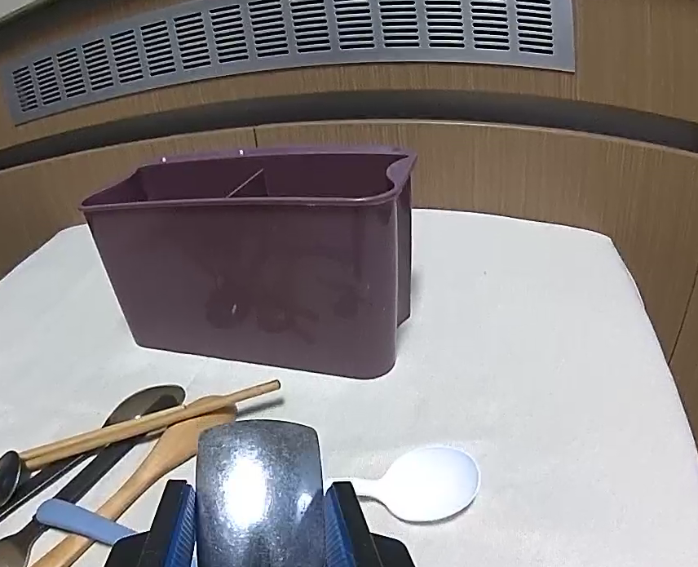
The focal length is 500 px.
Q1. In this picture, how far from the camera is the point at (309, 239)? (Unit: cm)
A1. 23.6cm

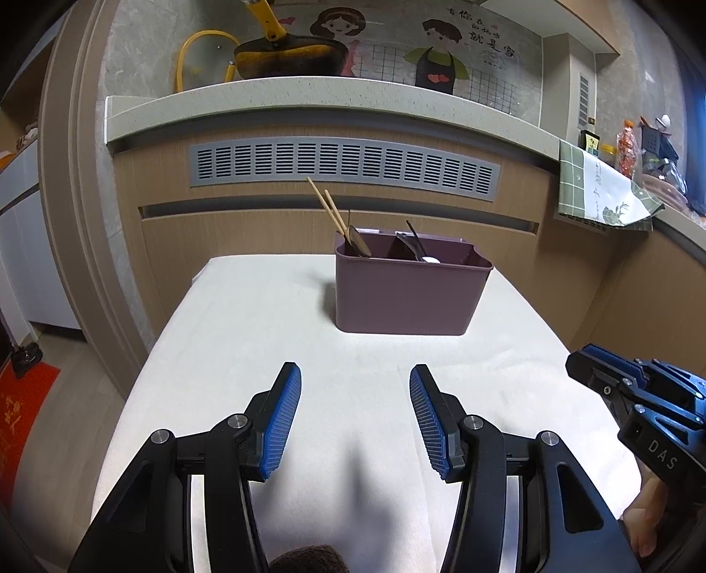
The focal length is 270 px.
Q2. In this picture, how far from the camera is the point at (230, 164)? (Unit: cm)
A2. 40.2cm

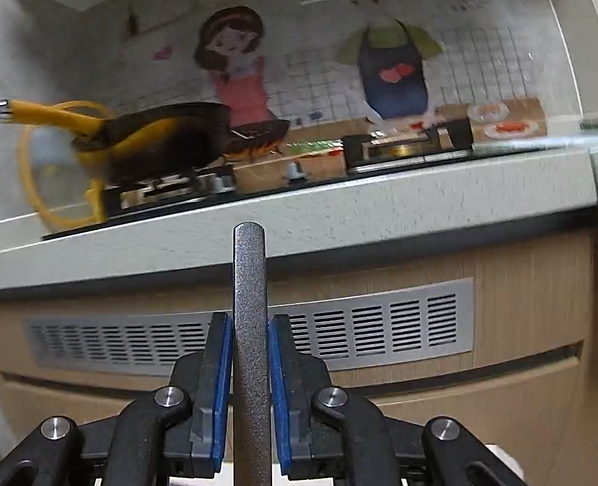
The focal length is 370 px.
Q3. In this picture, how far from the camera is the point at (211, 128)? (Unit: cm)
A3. 60.8cm

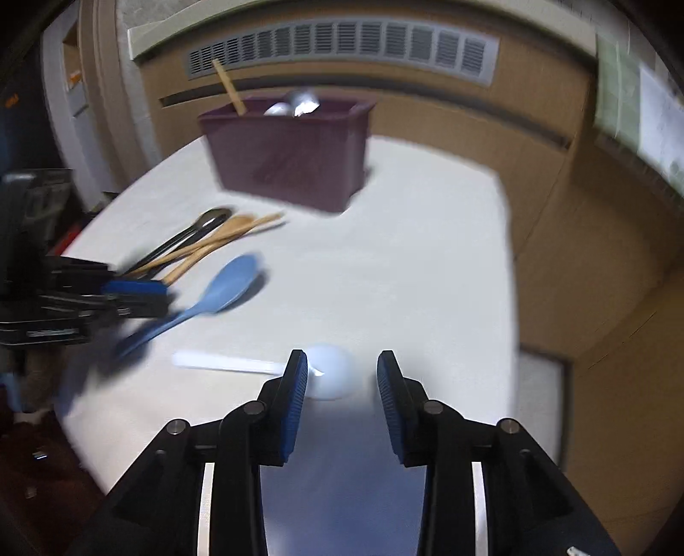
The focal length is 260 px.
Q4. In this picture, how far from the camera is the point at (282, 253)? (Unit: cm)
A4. 22.2cm

